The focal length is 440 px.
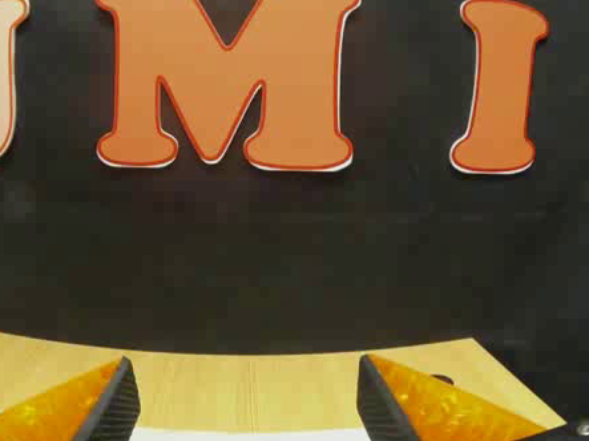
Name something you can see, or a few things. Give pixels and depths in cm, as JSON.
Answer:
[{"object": "table", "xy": [212, 385], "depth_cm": 65.0}]

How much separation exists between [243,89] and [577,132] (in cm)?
62.6

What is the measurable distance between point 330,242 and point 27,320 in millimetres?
591

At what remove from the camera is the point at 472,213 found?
0.70 metres

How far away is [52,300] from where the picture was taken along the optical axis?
0.67m

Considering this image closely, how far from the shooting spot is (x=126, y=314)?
693 mm

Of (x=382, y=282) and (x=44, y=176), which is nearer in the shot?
(x=44, y=176)

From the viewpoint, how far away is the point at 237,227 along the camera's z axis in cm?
65.1

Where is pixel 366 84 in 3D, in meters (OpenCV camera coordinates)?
(0.109, -0.222, 0.587)

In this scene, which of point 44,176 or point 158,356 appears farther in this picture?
point 158,356

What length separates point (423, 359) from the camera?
0.75 metres

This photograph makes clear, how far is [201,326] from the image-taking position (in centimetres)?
72.0

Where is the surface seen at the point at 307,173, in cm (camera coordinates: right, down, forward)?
(2.1, -7.9, 63.0)

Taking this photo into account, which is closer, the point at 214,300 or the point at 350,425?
the point at 350,425

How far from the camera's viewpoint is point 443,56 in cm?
58.6

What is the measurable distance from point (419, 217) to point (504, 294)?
11.90 inches

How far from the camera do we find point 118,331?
2.318 ft

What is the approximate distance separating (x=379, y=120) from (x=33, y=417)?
602 mm
